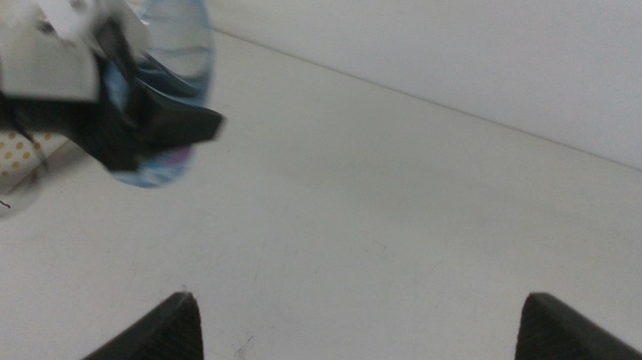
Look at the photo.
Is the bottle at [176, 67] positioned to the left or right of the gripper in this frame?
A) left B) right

A) left

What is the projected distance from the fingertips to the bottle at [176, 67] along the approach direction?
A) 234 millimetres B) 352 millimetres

A) 234 millimetres

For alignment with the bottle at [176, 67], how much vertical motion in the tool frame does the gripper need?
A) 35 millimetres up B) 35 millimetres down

A) 35 millimetres up

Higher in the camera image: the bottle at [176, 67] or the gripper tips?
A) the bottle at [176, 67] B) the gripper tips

A) the bottle at [176, 67]

